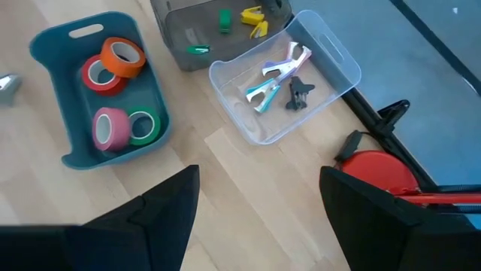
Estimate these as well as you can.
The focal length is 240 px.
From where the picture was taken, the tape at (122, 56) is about 380 mm away.
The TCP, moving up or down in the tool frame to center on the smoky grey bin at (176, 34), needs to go 71 mm up.
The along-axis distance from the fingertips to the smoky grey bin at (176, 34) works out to 369 mm.
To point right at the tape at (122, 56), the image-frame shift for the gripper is up.
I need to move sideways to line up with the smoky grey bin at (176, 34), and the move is 122 mm left.
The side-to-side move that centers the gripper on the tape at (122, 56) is 195 mm left.
